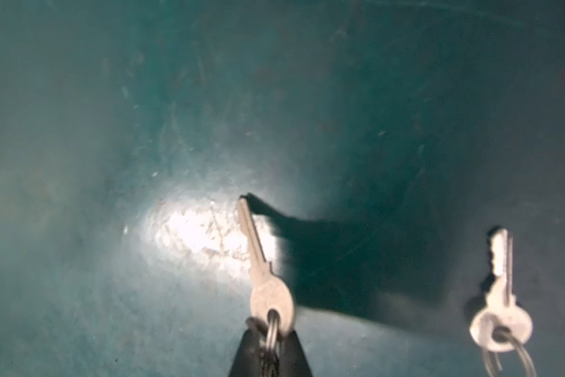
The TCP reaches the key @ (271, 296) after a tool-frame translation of 0.1 cm right, 1.4 cm up and 0.5 cm forward.
